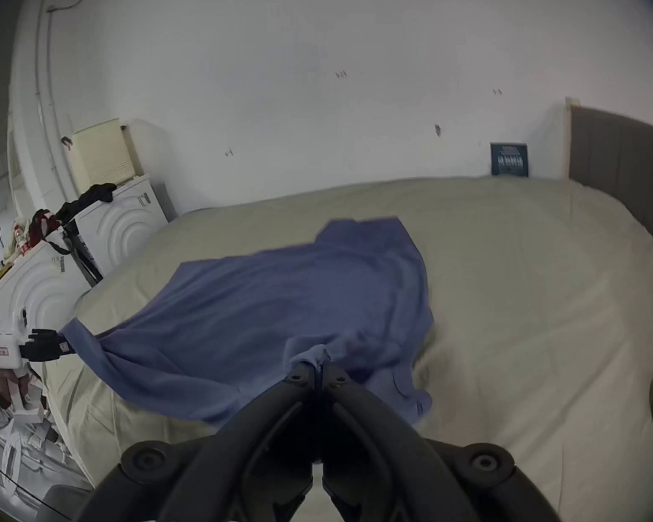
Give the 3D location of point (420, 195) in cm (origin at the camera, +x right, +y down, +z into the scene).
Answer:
(29.2, -20.3, 68.9)

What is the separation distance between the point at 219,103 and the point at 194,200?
0.635 metres

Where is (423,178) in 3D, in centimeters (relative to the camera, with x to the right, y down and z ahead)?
(37.0, -31.1, 83.0)

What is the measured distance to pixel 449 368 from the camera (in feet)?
0.794

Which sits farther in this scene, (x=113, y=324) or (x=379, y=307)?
(x=113, y=324)

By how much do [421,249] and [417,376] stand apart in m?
0.269

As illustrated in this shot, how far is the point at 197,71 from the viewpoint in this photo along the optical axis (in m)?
0.843

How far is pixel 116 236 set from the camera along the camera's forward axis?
0.963 metres

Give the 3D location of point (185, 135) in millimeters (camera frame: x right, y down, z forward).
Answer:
(-789, -707, 1075)

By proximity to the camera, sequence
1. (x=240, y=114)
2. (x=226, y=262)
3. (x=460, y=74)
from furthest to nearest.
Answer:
(x=240, y=114) → (x=460, y=74) → (x=226, y=262)

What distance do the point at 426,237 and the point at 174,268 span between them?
2.313 ft

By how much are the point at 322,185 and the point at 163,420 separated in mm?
1024

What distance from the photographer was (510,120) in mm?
658

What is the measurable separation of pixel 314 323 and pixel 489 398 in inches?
9.72

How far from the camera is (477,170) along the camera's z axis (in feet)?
2.695

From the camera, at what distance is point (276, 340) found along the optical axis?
323mm

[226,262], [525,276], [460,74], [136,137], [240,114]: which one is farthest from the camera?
[136,137]

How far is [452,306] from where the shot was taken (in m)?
0.316

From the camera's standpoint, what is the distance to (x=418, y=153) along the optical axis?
0.863 metres

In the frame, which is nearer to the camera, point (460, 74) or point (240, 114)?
point (460, 74)

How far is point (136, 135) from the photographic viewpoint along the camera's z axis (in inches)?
45.13

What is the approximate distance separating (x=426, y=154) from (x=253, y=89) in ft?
2.648

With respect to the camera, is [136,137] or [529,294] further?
[136,137]
